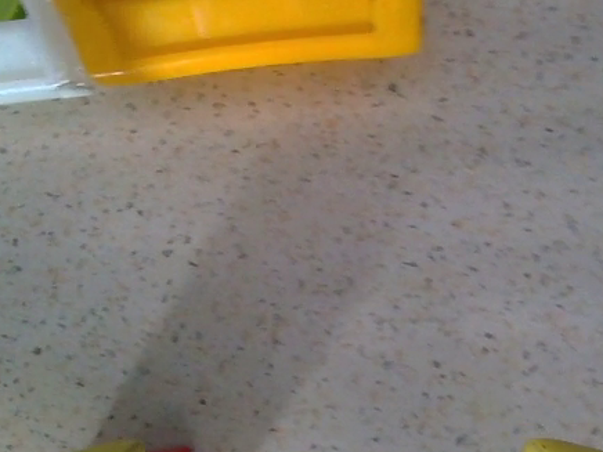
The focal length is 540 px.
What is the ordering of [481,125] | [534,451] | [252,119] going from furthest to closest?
[252,119] > [481,125] > [534,451]

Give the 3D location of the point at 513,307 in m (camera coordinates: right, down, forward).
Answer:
(0.076, 0.029, 0.189)

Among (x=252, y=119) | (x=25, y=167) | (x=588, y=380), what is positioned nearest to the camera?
(x=588, y=380)

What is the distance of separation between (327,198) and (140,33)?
87 millimetres

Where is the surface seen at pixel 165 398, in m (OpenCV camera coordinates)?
(-0.054, 0.069, 0.212)

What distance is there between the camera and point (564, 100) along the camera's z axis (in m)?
0.197

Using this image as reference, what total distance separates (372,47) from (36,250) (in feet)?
0.533

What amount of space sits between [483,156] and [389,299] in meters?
0.063

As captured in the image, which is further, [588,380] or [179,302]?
[179,302]

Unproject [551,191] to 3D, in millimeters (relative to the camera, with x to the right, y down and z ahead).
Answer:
(90, -12, 193)

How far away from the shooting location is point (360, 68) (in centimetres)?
21.6

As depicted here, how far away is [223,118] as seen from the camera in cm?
22.6

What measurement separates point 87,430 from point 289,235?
0.115 m

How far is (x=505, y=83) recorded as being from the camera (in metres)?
0.203

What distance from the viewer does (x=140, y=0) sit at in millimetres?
187

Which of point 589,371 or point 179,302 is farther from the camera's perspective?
point 179,302

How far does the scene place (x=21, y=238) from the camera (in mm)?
238

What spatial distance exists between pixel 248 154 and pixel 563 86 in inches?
4.79

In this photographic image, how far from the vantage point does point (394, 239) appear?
7.97 inches

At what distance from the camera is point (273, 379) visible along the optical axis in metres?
0.204

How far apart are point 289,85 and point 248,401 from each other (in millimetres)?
126

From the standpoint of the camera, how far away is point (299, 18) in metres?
0.184
